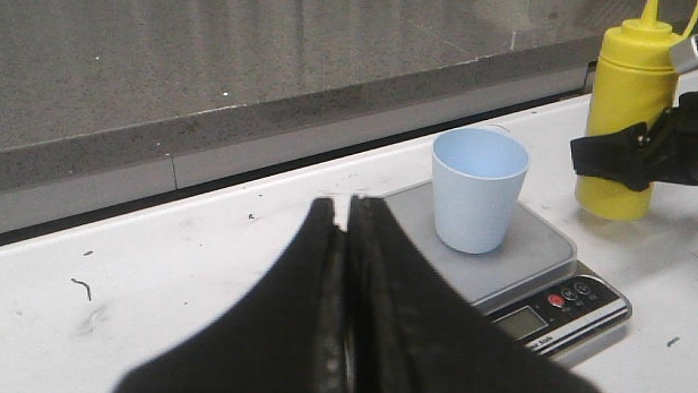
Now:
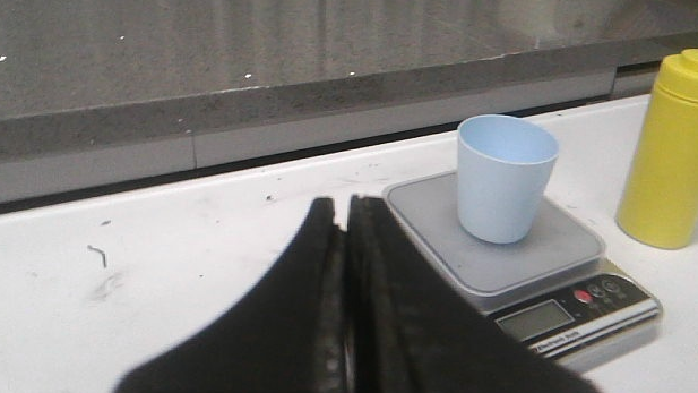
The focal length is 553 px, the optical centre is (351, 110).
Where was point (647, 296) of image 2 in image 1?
[617, 295]
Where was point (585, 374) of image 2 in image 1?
hidden
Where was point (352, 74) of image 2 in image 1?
[329, 86]
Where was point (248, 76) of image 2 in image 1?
[225, 94]
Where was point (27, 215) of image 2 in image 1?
[11, 246]
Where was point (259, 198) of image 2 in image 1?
[241, 217]
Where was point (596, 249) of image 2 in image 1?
[569, 252]
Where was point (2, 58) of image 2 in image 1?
out of view
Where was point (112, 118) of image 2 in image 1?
[90, 146]
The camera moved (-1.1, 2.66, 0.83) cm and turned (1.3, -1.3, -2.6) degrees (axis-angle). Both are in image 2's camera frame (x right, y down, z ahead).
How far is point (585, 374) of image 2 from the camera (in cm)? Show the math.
In image 1: hidden, so can't triangulate
Depth by eye ≈ 38.0 cm
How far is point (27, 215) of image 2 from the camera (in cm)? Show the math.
In image 1: (11, 246)
Lens distortion: small
With the camera's turn undone = (11, 246) rotated by (-1.3, 1.3, 2.6) degrees = (20, 242)
Parallax in y = 242 - 215 = 27 px
Pixels from centre = 242 - 110 = 132 px
Depth = (focal length × move down - pixels from centre × move ahead) / parallax = (553 × 2.66 - 132 × 0.83) / 27 = (1470.98 - 109.56) / 27 = 1361.42 / 27 = 50.4 cm
